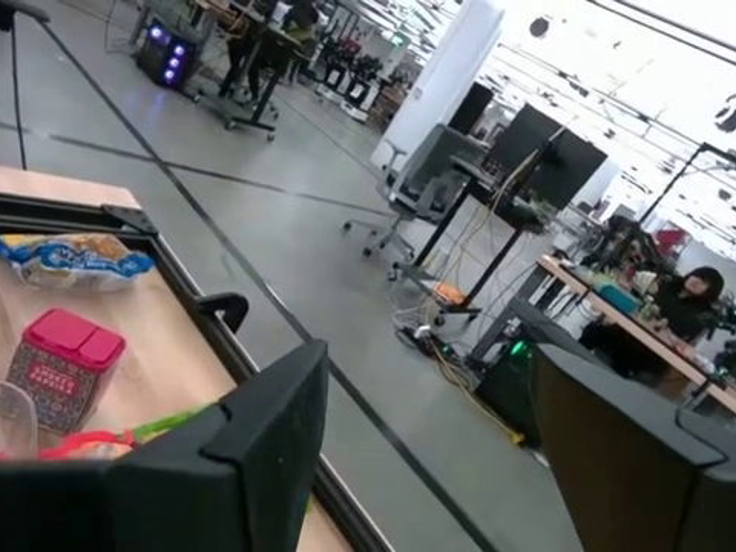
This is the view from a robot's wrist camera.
How far is pixel column 313, row 471 from where the picture was taken (feet)? Digits only.
0.3
How far into the scene is pixel column 690, row 371, counting from the camera (feet)? Digits only.
8.1
how far past pixel column 109, row 390 is pixel column 689, row 29, depth-wise
Use feet. Digits only.
9.6
Need the closer of pixel column 658, row 94 and pixel column 235, row 40 to the camera.
pixel column 658, row 94
Guess how far pixel column 430, row 327 is from the lens. Use feet. Digits only.
10.7
Distance, pixel column 689, row 29 to pixel column 430, row 327 (feet)? Digits only.
9.1
